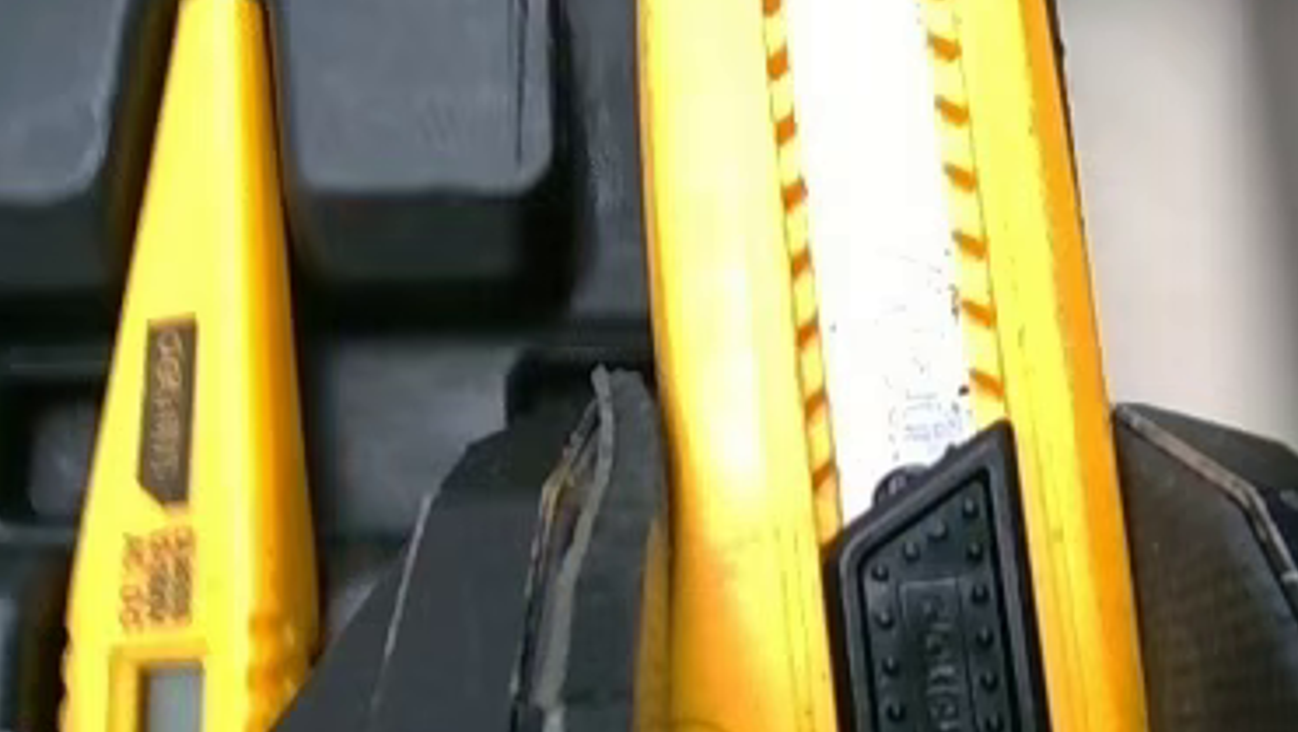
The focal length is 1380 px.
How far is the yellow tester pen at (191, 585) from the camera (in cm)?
9.5
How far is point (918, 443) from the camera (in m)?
0.091
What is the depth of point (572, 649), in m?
0.066
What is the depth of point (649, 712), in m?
0.072
